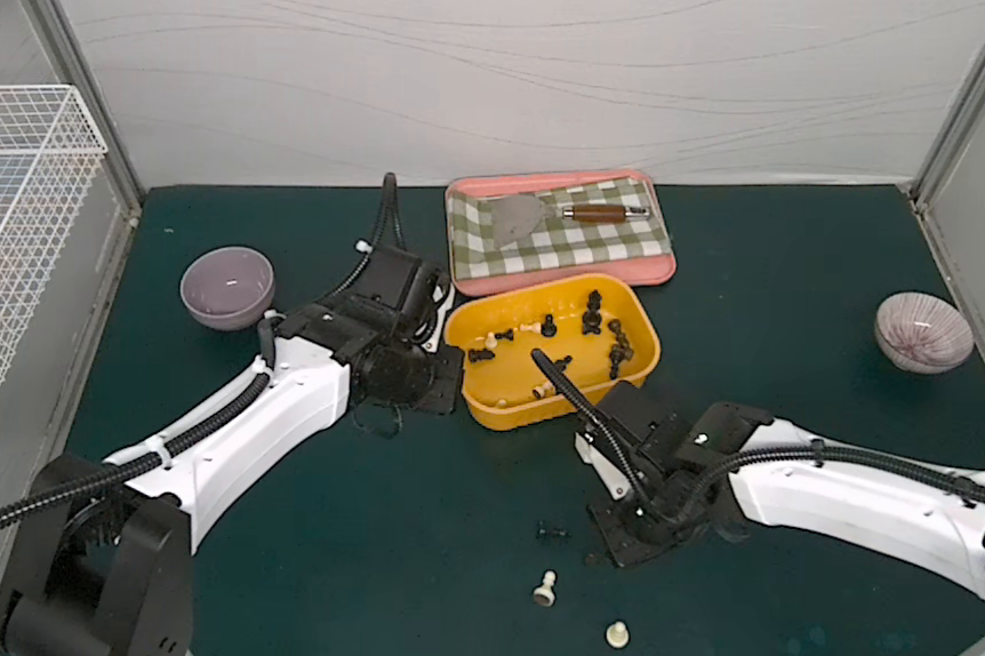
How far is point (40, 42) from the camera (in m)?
1.025
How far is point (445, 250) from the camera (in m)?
1.146
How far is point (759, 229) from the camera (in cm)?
120.9
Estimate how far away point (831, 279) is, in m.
1.151
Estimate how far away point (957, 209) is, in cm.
122.3
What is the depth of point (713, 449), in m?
0.623
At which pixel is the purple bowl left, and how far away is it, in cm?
(230, 287), 107.8 cm
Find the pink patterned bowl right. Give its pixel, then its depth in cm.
(917, 332), 106.0 cm
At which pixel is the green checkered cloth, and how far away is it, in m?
(552, 244), 1.169 m
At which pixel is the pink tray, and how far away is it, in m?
(503, 233), 1.176 m
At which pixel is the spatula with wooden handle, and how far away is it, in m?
(513, 216), 1.192 m
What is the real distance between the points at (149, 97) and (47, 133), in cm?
43.3
